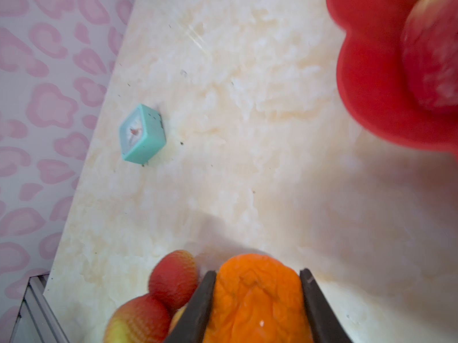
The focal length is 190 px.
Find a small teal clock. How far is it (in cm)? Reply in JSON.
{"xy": [141, 133], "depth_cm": 26.0}
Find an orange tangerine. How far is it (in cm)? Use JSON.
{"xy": [256, 299], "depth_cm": 7.2}
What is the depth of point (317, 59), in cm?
18.4
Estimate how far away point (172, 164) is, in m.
0.261
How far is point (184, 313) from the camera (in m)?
0.068
